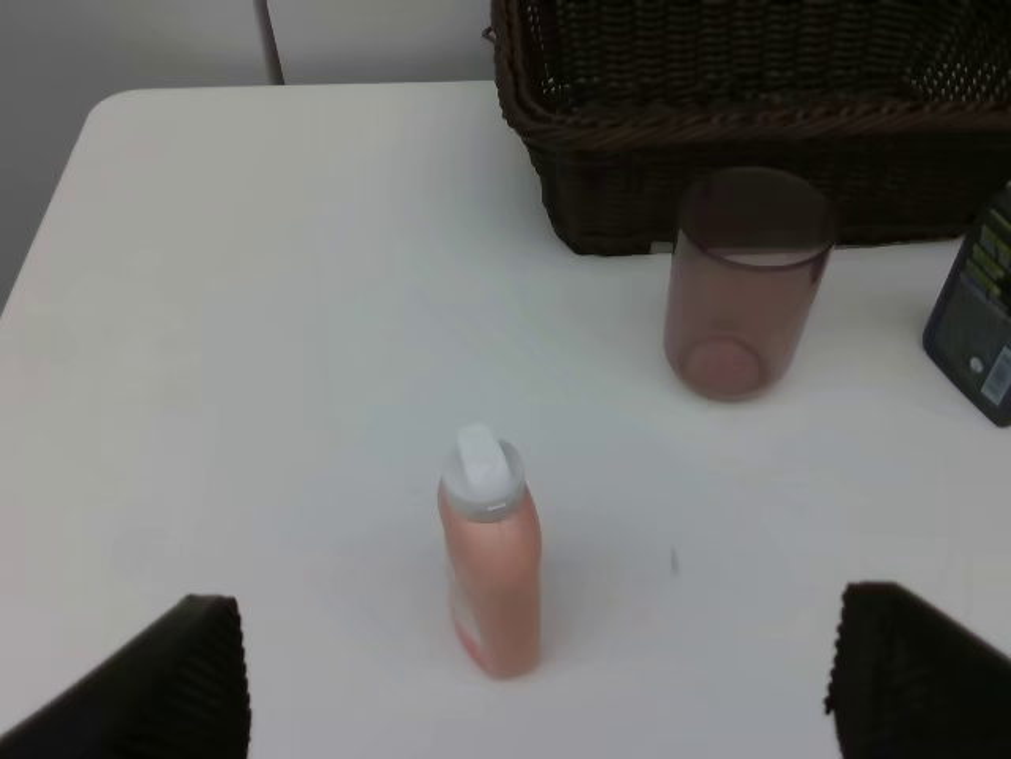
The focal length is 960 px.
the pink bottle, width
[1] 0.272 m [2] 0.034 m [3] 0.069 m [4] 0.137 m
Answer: [2] 0.034 m
